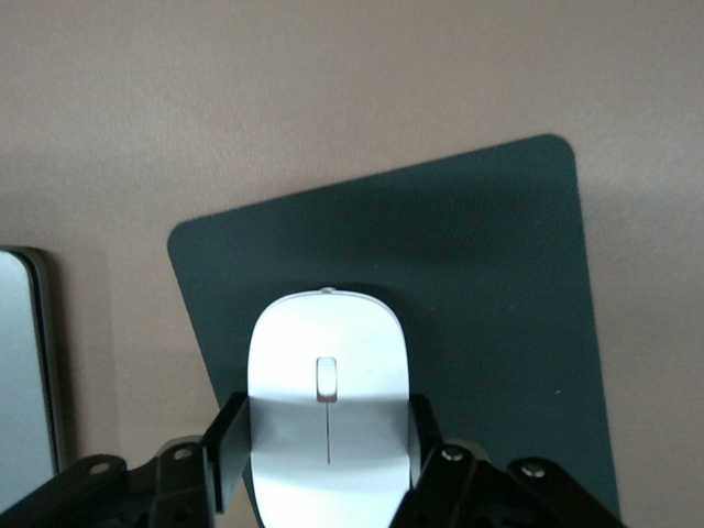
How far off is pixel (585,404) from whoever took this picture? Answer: 7.2 inches.
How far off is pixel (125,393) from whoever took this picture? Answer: 7.1 inches.
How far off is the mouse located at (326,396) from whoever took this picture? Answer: 5.7 inches.
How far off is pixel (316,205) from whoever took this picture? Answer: 6.6 inches.
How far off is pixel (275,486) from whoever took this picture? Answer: 6.0 inches.
